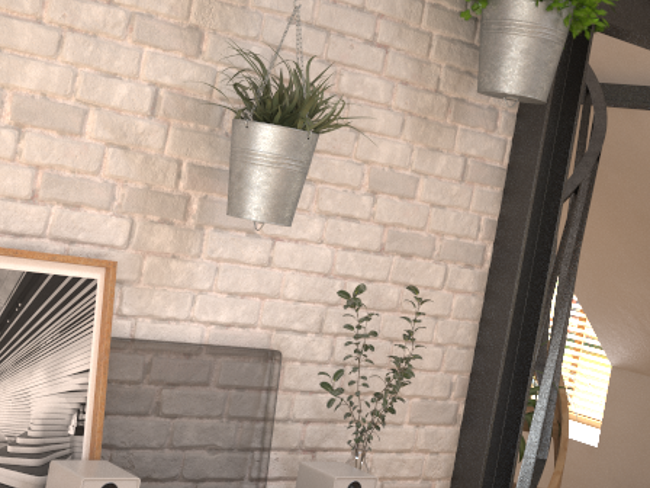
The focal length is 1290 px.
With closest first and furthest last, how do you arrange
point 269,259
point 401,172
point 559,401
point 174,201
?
point 174,201
point 269,259
point 401,172
point 559,401

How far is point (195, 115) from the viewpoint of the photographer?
9.13ft

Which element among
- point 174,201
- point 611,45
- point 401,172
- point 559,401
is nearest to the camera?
point 174,201

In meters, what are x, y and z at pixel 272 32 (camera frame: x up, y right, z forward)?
(0.48, -0.12, 2.89)

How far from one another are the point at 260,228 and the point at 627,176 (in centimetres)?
371

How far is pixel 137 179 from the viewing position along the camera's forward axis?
271 cm

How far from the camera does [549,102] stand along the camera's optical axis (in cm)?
343

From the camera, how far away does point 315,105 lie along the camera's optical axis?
2.66 metres

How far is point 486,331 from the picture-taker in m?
3.50

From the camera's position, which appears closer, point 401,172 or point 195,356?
point 195,356

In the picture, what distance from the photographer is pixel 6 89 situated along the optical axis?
8.10ft

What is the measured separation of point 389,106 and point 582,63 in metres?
0.65

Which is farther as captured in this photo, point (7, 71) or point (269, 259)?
point (269, 259)

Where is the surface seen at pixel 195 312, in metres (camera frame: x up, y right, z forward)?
(-0.15, -0.29, 2.87)

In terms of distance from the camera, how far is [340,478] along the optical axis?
2861mm

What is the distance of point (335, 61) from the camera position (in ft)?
9.06

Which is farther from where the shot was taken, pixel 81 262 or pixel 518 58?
pixel 518 58

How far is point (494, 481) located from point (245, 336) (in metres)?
0.98

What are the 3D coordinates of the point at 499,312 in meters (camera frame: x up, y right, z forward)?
(-0.18, 0.46, 3.47)

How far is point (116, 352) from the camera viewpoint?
107 inches

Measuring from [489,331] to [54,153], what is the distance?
1412mm

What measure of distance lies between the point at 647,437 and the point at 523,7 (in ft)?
15.3

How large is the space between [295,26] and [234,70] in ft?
0.65
